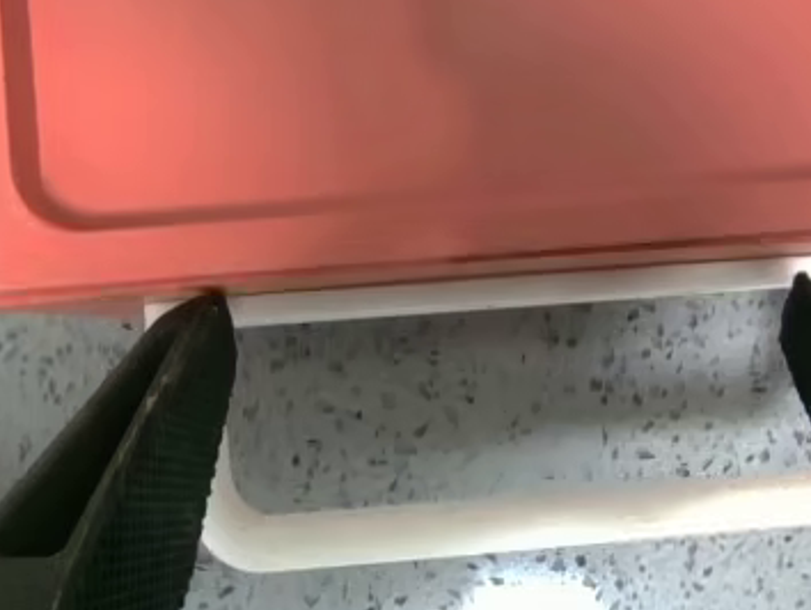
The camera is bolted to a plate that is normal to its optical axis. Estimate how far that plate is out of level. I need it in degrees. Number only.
3

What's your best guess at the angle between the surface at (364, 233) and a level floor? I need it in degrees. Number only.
7

